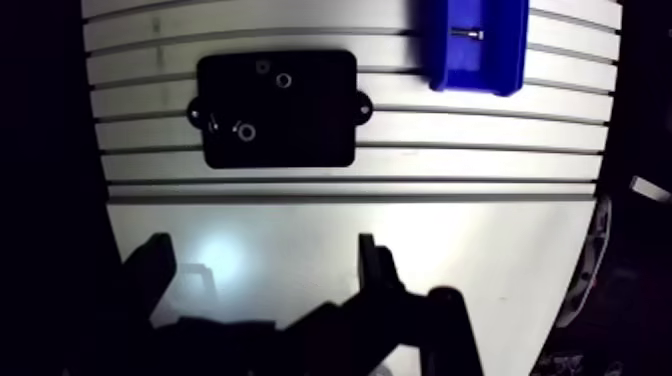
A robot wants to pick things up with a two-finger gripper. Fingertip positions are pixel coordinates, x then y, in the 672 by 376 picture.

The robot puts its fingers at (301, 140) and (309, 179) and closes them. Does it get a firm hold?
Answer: Yes

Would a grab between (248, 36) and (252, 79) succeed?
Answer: Yes

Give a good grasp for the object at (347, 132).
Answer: [[264, 68], [267, 44]]

